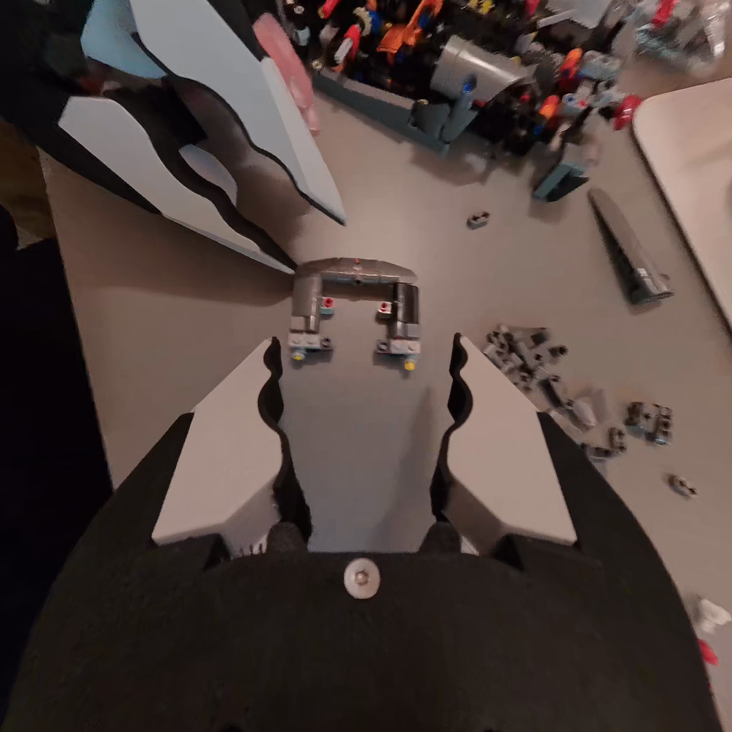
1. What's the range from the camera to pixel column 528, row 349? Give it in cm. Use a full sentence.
Pixel column 528, row 349 appears at a camera distance of 18.6 cm.
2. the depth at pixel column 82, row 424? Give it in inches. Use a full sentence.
The z-distance from the camera to pixel column 82, row 424 is 8.0 in.
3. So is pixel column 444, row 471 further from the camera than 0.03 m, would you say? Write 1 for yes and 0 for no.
1
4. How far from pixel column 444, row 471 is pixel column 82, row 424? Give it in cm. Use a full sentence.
Pixel column 444, row 471 lies at a distance from pixel column 82, row 424 of about 24.4 cm.
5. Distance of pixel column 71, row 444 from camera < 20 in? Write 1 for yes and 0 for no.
1
